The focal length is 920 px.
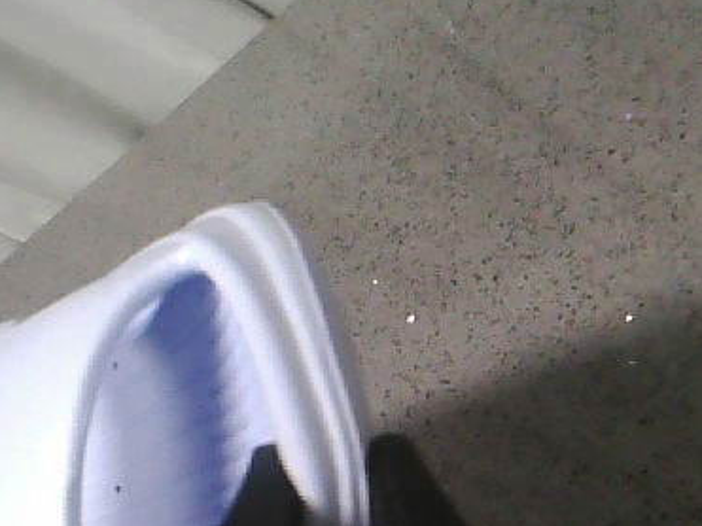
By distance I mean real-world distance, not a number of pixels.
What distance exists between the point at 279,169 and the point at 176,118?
0.189 m

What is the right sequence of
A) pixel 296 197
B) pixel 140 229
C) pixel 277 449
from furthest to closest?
pixel 140 229 > pixel 296 197 > pixel 277 449

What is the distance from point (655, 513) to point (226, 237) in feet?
0.809

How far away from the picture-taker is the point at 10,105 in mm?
758

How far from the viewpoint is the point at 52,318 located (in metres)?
0.157

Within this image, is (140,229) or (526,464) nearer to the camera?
(526,464)

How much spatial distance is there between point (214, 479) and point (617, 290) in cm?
24.2

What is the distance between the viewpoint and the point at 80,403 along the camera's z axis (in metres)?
0.136

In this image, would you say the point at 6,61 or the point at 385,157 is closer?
the point at 385,157

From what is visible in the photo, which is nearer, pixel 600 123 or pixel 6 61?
pixel 600 123

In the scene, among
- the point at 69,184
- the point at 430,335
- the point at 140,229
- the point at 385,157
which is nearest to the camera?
the point at 430,335

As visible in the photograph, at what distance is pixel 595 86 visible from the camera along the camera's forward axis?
1.371 feet

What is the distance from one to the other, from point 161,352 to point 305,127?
0.440 metres

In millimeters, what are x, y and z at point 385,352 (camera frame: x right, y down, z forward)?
(17, 44, 455)

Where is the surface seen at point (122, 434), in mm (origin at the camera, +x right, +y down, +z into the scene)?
(-42, 32, 171)

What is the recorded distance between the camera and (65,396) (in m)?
0.139

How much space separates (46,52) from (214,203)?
20.2 cm

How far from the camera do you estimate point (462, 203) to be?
1.490ft

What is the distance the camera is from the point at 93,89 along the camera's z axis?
75.8cm

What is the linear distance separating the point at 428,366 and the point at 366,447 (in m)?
0.325

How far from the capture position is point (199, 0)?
0.675 metres

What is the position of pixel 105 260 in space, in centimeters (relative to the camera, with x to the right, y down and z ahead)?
(-20.1, -0.2, 75.3)

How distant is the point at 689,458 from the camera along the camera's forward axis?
1.045 feet
